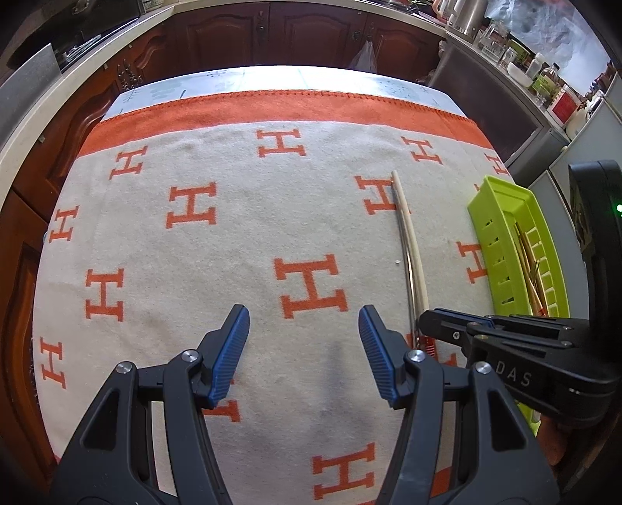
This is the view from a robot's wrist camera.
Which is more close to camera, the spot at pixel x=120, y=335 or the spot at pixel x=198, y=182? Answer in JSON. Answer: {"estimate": "spot at pixel x=120, y=335"}
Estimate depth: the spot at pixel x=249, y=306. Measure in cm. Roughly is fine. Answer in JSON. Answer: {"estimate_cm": 16}
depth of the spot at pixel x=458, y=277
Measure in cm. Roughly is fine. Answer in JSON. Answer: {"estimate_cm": 19}
